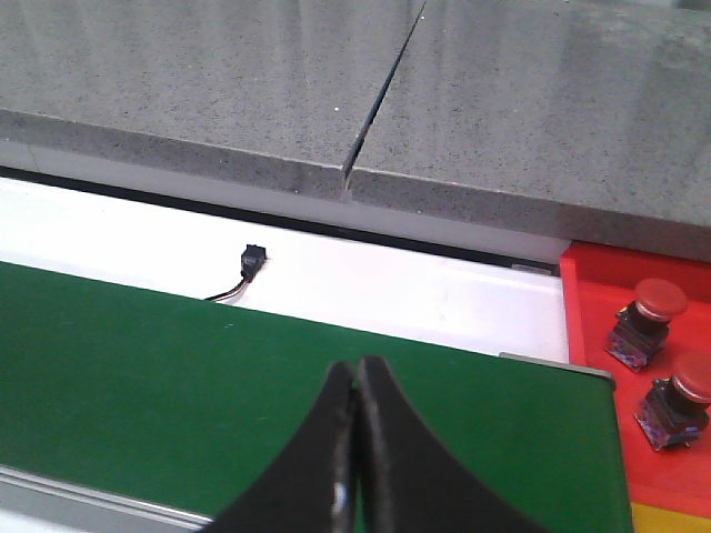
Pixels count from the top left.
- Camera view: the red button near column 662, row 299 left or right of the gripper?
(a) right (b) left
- (a)
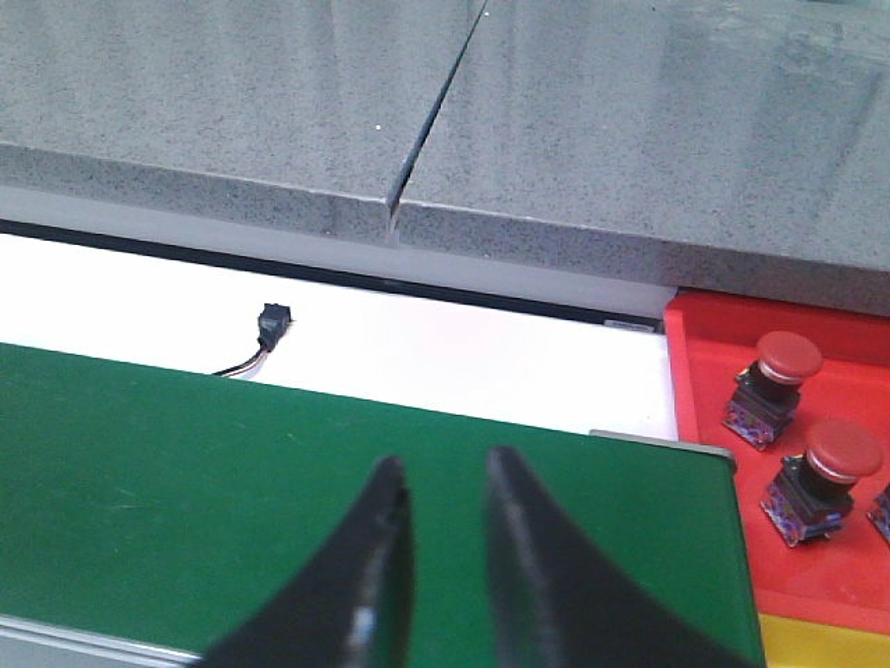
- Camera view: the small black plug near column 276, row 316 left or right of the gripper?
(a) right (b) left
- (b)
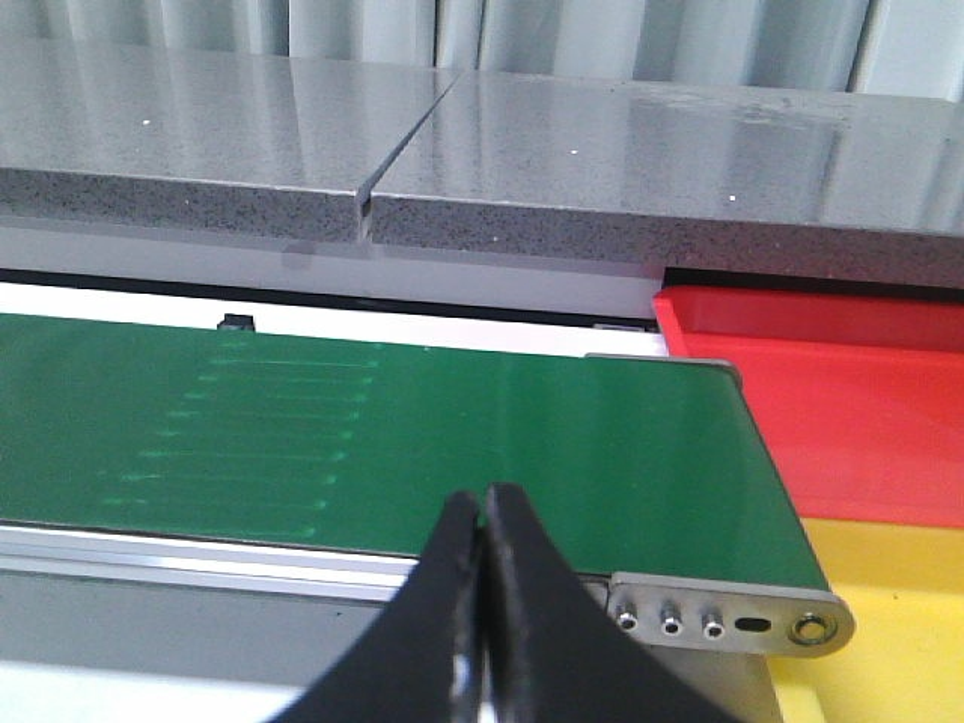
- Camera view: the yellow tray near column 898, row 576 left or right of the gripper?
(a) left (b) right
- (b)
